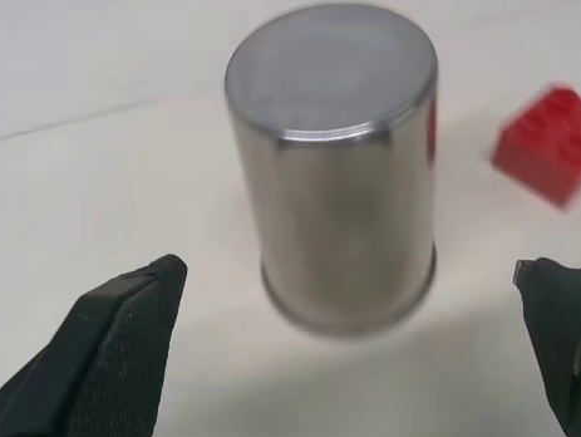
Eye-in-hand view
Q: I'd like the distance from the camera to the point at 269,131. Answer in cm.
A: It's roughly 10.9 centimeters from the lens.
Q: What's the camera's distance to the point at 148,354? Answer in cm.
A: The camera is 8.1 centimeters from the point at 148,354.
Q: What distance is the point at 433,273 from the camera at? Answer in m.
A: 0.167 meters from the camera.
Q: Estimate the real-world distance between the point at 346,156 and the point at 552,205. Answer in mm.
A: Around 110 millimeters, point to point.
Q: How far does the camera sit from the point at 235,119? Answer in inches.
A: The depth is 4.6 inches.
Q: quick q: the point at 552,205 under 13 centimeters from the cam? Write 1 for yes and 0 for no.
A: 0
